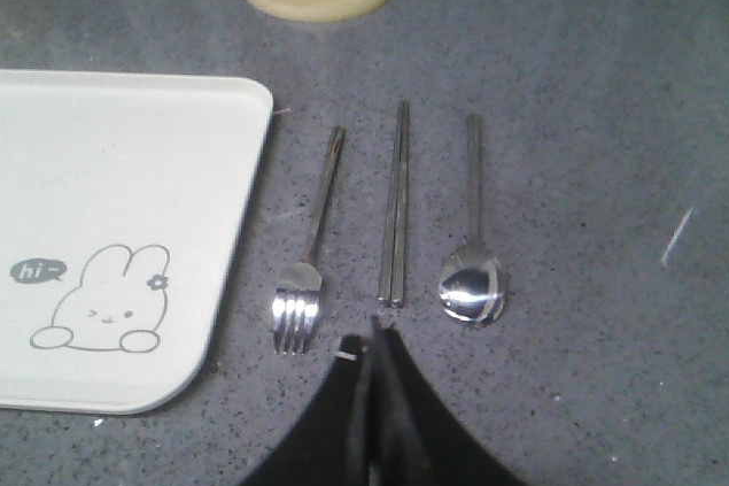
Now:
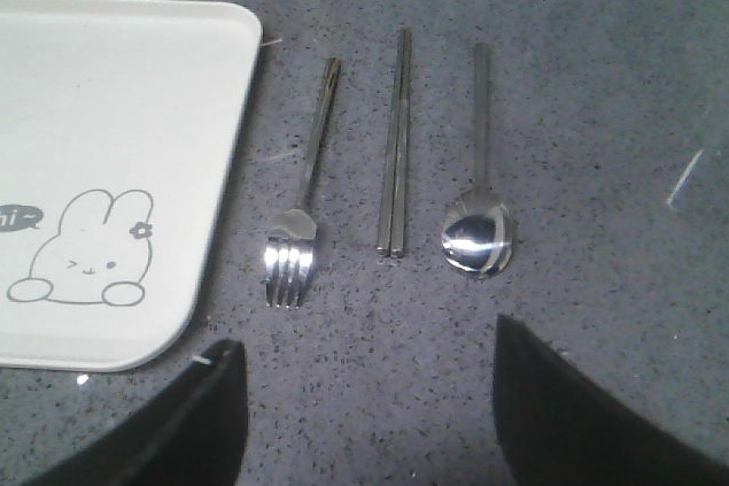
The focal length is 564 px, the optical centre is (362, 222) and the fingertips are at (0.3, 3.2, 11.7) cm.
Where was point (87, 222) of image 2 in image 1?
[108, 274]
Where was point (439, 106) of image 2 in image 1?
[435, 169]
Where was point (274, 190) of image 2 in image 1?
[283, 245]
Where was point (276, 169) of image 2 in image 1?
[284, 226]
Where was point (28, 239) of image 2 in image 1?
[51, 290]
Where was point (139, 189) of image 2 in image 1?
[157, 244]
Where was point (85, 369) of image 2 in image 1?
[101, 412]
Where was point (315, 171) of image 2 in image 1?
[321, 228]
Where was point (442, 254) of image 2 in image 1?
[439, 304]
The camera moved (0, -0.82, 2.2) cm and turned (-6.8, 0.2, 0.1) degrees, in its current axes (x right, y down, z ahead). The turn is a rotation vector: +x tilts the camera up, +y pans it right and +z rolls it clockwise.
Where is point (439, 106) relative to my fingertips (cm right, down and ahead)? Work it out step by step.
In image 1: (435, 169)
Lens distortion: small
With the camera's turn undone = (435, 169) rotated by (6.8, -0.2, -0.1) degrees = (434, 100)
Parallax in y = 100 - 106 = -6 px, too small to triangulate
Depth by eye ~ 35.5 cm
Right of the camera = (x - centre x) * depth / focal length = (439 - 362) * 35.5 / 564 = 4.8 cm
Down from the camera = (y - centre y) * depth / focal length = (106 - 222) * 35.5 / 564 = -7.3 cm
Offset = (right, down, depth) - fingertips = (4.8, -7.3, 35.5) - (0.3, 3.2, 11.7) = (4.5, -10.5, 23.8) cm
Is that point where the fingertips would close? no
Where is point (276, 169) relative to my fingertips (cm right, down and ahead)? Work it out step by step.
In image 1: (284, 226)
Lens distortion: small
With the camera's turn undone = (284, 226) rotated by (6.8, -0.2, -0.1) degrees = (281, 159)
Parallax in y = 159 - 169 = -10 px
Pixels from centre = 159 - 222 = -63 px
Depth = (focal length * move down - pixels from centre * move ahead) / parallax = (564 * (-0.82) - (-63) * 2.2) / (-10) = (-462.48 - (-138.6)) / (-10) = -323.88 / (-10) = 32.4 cm
Right of the camera = (x - centre x) * depth / focal length = (276 - 362) * 32.4 / 564 = -4.9 cm
Down from the camera = (y - centre y) * depth / focal length = (169 - 222) * 32.4 / 564 = -3.0 cm
Offset = (right, down, depth) - fingertips = (-4.9, -3.0, 32.4) - (0.3, 3.2, 11.7) = (-5.2, -6.2, 20.7) cm
Is that point where the fingertips would close? no
